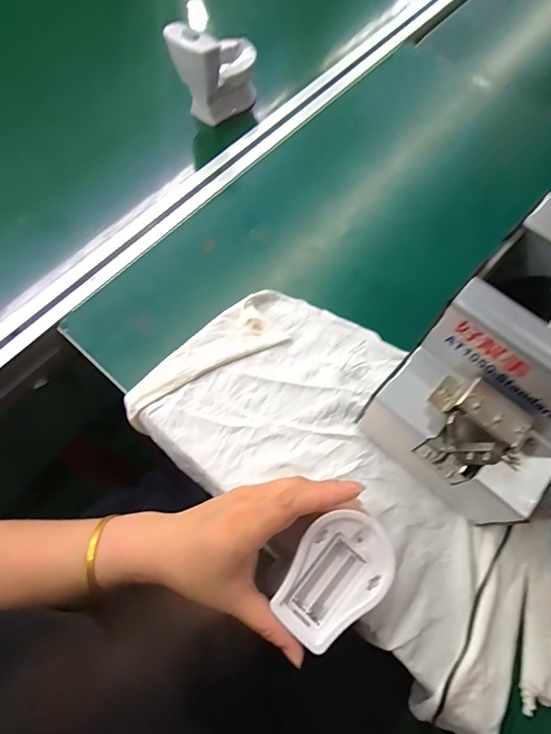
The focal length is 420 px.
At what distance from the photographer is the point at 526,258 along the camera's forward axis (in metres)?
0.30

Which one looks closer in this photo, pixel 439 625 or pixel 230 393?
pixel 439 625

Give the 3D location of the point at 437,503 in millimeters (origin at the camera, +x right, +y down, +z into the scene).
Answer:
(134, 113, 345)

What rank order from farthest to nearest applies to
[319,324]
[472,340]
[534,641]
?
[319,324] → [534,641] → [472,340]

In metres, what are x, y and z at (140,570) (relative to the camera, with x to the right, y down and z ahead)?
(-0.094, 0.142, 0.292)

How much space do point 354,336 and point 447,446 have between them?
0.15 metres

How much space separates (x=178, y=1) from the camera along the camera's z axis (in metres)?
1.16

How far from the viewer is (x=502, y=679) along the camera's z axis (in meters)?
0.29

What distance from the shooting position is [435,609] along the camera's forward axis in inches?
12.42

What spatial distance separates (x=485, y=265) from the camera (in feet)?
0.89

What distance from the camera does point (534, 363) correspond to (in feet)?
0.81

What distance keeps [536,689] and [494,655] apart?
0.03 metres

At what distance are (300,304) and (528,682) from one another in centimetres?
34.7

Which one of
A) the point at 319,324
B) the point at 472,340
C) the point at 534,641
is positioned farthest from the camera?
the point at 319,324

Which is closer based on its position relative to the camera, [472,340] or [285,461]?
[472,340]

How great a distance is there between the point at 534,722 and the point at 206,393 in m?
0.34

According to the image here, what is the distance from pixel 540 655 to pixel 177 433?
12.63 inches

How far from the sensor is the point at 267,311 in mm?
421

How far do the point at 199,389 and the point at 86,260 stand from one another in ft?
1.63

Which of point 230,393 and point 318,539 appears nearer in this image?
point 318,539

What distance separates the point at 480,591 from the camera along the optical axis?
310mm

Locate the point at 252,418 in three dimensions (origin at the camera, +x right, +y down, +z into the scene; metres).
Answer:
(-0.021, 0.047, 0.375)

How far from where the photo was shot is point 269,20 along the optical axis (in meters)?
1.43
